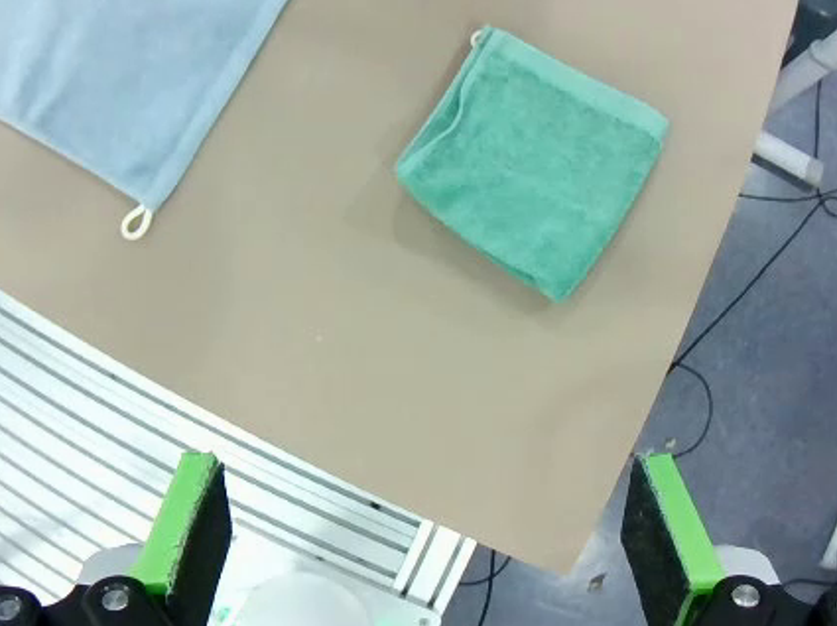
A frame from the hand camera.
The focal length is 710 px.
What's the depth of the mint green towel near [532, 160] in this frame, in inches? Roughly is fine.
Close to 22 inches.
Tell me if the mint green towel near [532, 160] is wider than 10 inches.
Nope.
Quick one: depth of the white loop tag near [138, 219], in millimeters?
About 574 millimeters from the camera.
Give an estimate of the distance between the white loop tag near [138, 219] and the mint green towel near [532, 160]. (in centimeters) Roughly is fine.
About 33 centimeters.
